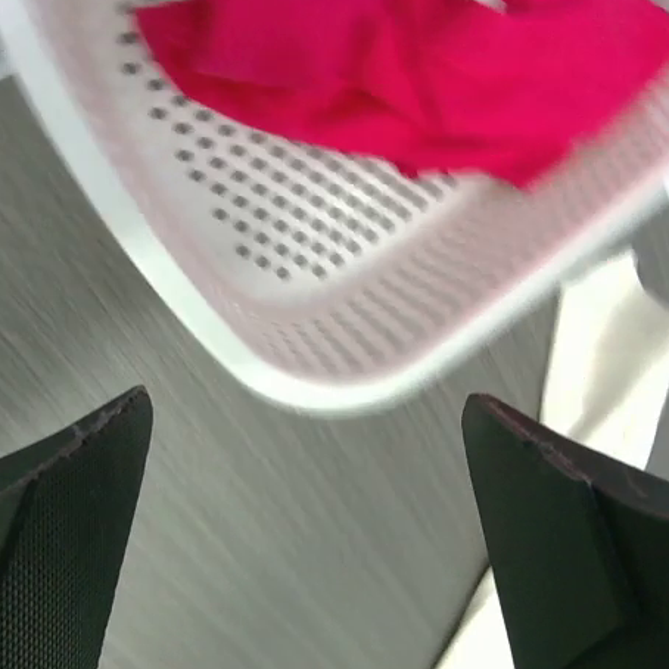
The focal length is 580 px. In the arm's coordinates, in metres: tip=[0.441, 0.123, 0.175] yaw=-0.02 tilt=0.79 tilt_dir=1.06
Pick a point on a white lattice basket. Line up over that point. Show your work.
White lattice basket: pixel (335, 279)
Spot straight below the gripper: (230, 348)
Gap right in the image ≈ 0.078 m
Gap up in the image ≈ 0.016 m
Image right, in the arm's axes = (cos(yaw), sin(yaw)) = (cos(-0.02), sin(-0.02)) = (1.000, -0.020)
Image up, in the arm's axes = (-sin(yaw), cos(yaw)) = (0.020, 1.000)
Move = gap right × image right + gap up × image up = 0.078 × (1.000, -0.020) + 0.016 × (0.020, 1.000) = (0.078, 0.014) m
Target = tip + move = (0.441, 0.123) + (0.078, 0.014) = (0.519, 0.137) m
Length of the move = √(0.078² + 0.014²) = 0.079 m
Lined up before the move (within 0.02 m)? 0.079 ≥ 0.02, so no
